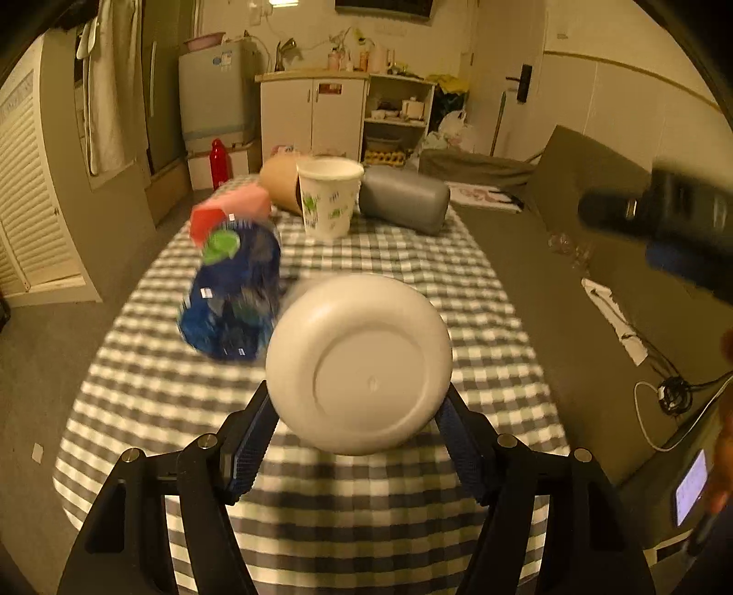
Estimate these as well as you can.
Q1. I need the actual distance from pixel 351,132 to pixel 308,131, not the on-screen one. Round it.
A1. Roughly 0.3 meters

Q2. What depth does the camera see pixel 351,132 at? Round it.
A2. Roughly 1.7 meters

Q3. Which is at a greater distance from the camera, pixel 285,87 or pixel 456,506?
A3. Pixel 285,87

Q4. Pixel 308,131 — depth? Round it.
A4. Roughly 1.7 meters

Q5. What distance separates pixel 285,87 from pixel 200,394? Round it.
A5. Roughly 2.0 meters

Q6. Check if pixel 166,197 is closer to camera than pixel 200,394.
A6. No

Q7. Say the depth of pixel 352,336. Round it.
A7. Roughly 0.1 meters

